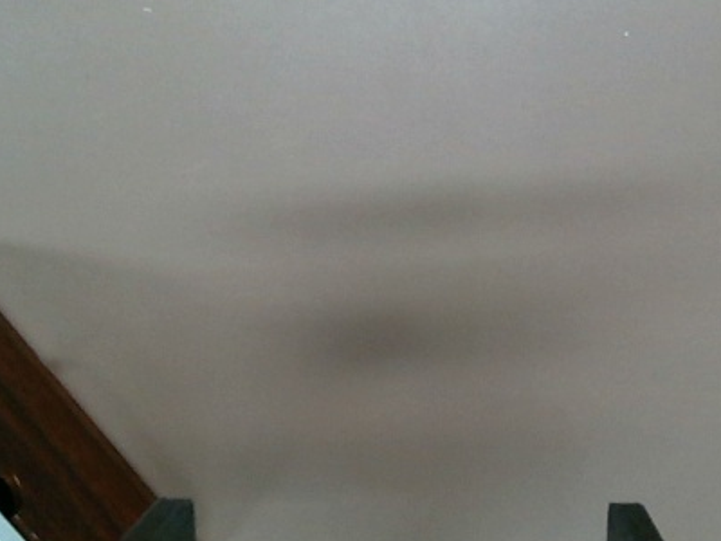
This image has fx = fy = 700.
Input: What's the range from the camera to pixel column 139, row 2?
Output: about 49.5 cm
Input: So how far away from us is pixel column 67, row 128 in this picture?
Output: about 53.2 cm
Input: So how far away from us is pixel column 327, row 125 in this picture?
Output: about 50.6 cm
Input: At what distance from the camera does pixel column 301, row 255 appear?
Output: about 54.3 cm
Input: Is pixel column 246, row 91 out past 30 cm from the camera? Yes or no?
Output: yes
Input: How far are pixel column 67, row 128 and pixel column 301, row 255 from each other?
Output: about 19.0 cm
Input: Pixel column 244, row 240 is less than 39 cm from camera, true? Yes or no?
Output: no
